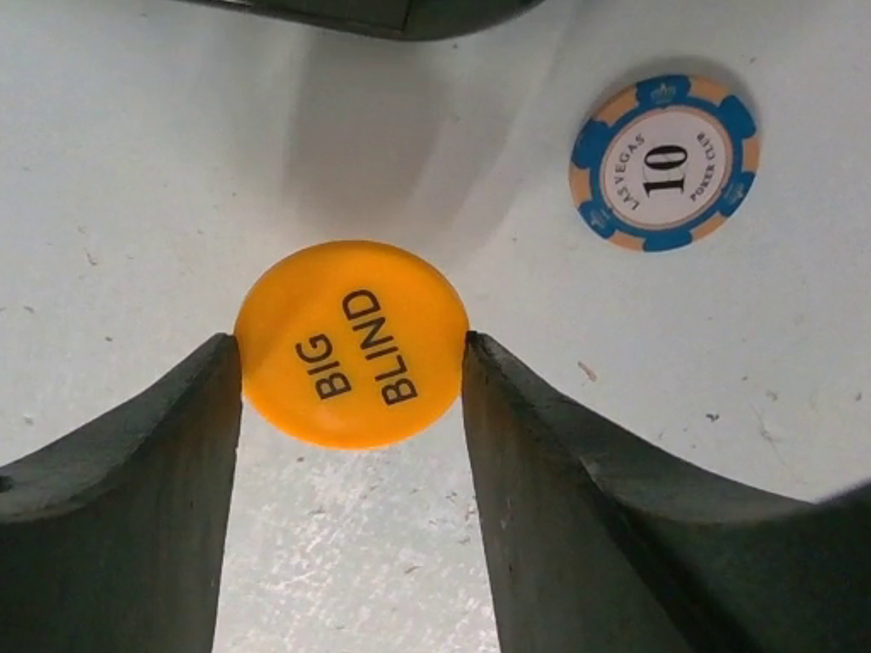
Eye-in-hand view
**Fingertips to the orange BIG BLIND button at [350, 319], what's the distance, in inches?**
0.4 inches

